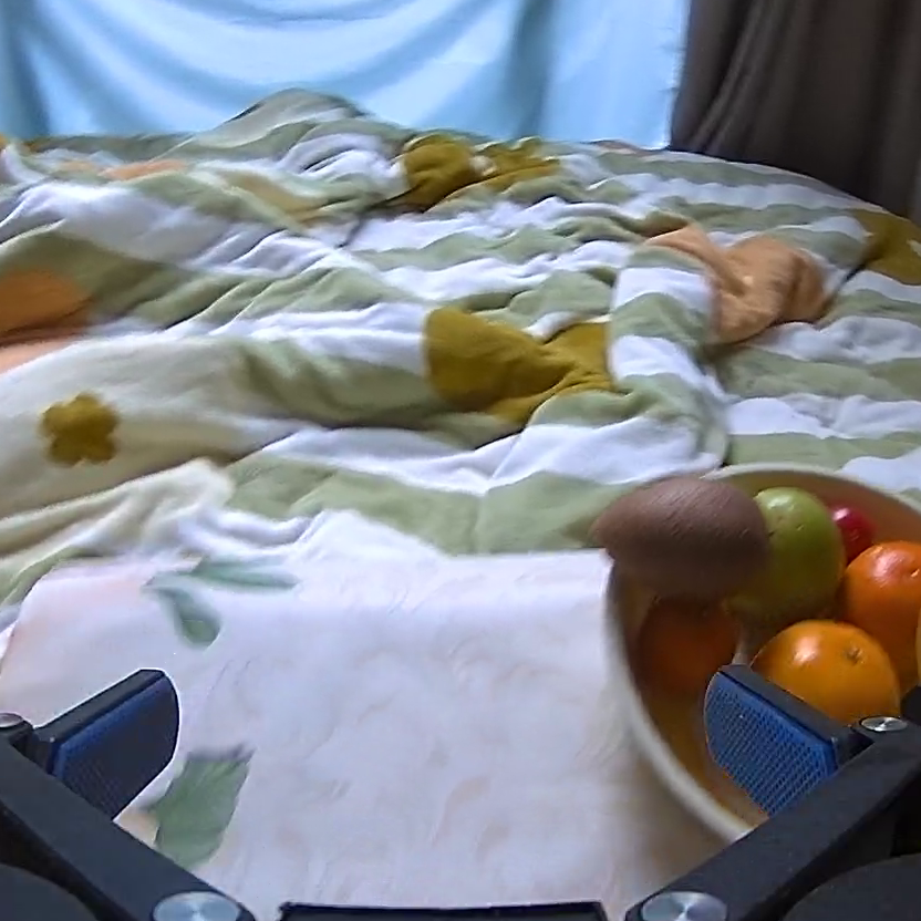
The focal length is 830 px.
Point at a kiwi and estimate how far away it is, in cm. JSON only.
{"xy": [682, 537], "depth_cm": 26.5}
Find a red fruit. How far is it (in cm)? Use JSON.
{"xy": [855, 527], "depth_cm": 31.6}
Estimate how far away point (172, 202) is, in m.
0.778
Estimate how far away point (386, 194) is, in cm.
97.6
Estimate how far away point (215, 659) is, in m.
0.297
